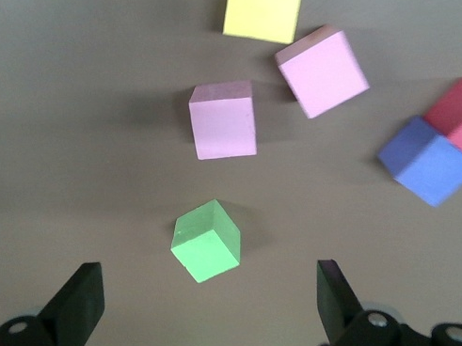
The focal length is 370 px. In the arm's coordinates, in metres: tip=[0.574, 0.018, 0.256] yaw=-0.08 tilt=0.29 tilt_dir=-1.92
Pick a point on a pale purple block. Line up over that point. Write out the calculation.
Pale purple block: at (220, 108)
Spot straight below the gripper: (237, 114)
Error right in the image ≈ -0.017 m
Error up in the image ≈ 0.006 m
Image right, in the arm's axes = (cos(yaw), sin(yaw)) = (cos(-0.08), sin(-0.08)) = (0.997, -0.080)
Image up, in the arm's axes = (-sin(yaw), cos(yaw)) = (0.080, 0.997)
Move = error right · image right + error up · image up = -0.017 · (0.997, -0.080) + 0.006 · (0.080, 0.997) = (-0.016, 0.007) m
Target = tip + move = (0.574, 0.018) + (-0.016, 0.007) = (0.558, 0.025) m
Length of the move = √((-0.016)² + 0.007²) = 0.017 m
Lined up to begin with (within 0.02 m)? 0.017 < 0.02, so yes
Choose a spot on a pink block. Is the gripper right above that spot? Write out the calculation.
Pink block: at (319, 67)
Spot straight below the gripper: (237, 114)
Error right in the image ≈ 0.074 m
Error up in the image ≈ 0.046 m
Image right, in the arm's axes = (cos(yaw), sin(yaw)) = (cos(-0.08), sin(-0.08)) = (0.997, -0.080)
Image up, in the arm's axes = (-sin(yaw), cos(yaw)) = (0.080, 0.997)
Move = error right · image right + error up · image up = 0.074 · (0.997, -0.080) + 0.046 · (0.080, 0.997) = (0.077, 0.040) m
Target = tip + move = (0.574, 0.018) + (0.077, 0.040) = (0.651, 0.058) m
Length of the move = √(0.077² + 0.040²) = 0.087 m
Lined up (within 0.02 m)? 0.087 ≥ 0.02, so no
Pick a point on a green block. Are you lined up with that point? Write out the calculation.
Green block: at (206, 244)
Spot straight below the gripper: (237, 114)
Error right in the image ≈ -0.037 m
Error up in the image ≈ -0.159 m
Image right, in the arm's axes = (cos(yaw), sin(yaw)) = (cos(-0.08), sin(-0.08)) = (0.997, -0.080)
Image up, in the arm's axes = (-sin(yaw), cos(yaw)) = (0.080, 0.997)
Move = error right · image right + error up · image up = -0.037 · (0.997, -0.080) + (-0.159) · (0.080, 0.997) = (-0.050, -0.156) m
Target = tip + move = (0.574, 0.018) + (-0.050, -0.156) = (0.524, -0.138) m
Length of the move = √((-0.050)² + (-0.156)²) = 0.164 m
Lined up (within 0.02 m)? 0.164 ≥ 0.02, so no
